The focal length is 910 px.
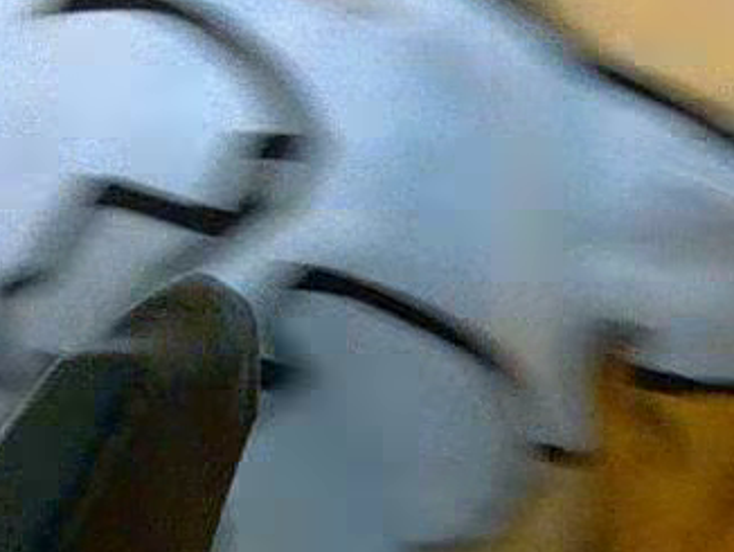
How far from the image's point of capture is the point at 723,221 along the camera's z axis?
7.46 inches

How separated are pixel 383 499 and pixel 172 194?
0.09 m

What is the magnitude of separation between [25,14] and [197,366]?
0.497ft

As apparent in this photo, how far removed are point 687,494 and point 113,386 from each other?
199 mm

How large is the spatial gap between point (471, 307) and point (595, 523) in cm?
8.4

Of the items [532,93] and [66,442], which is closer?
[66,442]

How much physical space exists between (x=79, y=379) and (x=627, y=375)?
15.8 centimetres

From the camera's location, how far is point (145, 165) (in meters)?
0.19

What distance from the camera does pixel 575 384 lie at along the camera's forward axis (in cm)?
21.0

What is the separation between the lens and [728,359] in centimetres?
20.8

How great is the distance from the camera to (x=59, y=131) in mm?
194

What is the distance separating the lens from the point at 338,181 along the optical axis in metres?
0.18

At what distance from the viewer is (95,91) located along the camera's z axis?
19.4cm

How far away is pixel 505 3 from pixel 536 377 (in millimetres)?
83

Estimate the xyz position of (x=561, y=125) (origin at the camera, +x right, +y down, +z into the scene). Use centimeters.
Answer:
(4.1, -3.1, 18.6)

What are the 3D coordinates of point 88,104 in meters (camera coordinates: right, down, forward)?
(-0.056, -0.035, 0.194)

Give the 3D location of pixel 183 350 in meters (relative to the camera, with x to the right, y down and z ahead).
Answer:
(-0.016, 0.007, 0.085)

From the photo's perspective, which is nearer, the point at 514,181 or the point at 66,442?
the point at 66,442

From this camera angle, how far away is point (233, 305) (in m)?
0.10

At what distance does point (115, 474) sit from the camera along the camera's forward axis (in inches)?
2.74
